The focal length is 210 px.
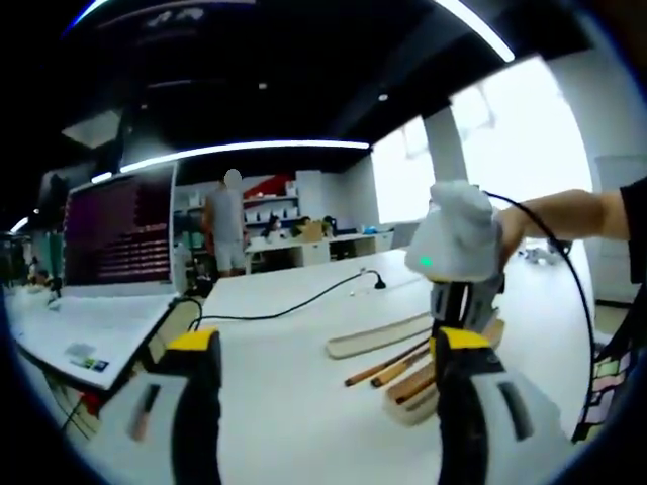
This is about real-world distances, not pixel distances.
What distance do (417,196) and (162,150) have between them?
4.64m

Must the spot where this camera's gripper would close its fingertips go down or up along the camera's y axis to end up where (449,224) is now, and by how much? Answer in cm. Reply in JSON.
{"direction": "up", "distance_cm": 6.1}

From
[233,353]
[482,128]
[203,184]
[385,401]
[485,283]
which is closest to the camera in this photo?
[485,283]

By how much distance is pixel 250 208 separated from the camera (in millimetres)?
4686

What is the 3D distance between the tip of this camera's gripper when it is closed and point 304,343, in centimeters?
26.8

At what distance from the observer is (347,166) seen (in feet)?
17.13

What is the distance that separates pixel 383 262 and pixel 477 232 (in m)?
0.91

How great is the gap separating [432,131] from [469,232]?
3.36 m

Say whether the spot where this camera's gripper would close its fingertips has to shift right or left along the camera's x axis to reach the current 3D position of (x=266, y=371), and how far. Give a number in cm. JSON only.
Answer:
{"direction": "left", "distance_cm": 9.2}

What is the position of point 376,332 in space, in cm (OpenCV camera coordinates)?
(8.7, 17.1, 35.8)

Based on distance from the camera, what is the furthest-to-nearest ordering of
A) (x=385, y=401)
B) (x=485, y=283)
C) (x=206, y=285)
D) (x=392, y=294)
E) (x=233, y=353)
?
1. (x=206, y=285)
2. (x=392, y=294)
3. (x=233, y=353)
4. (x=385, y=401)
5. (x=485, y=283)

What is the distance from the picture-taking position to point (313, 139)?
3.47 metres

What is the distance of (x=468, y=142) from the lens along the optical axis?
2157 millimetres

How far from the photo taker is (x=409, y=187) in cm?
344.5

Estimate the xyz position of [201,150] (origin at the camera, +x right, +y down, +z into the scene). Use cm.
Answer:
(-215.0, -151.6, 286.5)

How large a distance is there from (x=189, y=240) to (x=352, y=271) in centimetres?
324.8

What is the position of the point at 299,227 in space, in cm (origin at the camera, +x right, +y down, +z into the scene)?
(-46.5, -19.2, 330.1)

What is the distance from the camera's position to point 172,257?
28.1 cm

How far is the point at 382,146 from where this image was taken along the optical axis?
391.4cm

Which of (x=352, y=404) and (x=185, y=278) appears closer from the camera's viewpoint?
(x=352, y=404)

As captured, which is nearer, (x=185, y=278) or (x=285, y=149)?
(x=185, y=278)

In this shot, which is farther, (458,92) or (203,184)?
(203,184)

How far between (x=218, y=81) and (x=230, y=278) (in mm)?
2241

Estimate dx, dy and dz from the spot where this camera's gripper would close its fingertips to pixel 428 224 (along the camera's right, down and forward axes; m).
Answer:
(0.076, -0.062, 0.022)

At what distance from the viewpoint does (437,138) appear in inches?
102.72

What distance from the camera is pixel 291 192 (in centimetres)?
499.1

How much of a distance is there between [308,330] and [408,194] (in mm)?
3536
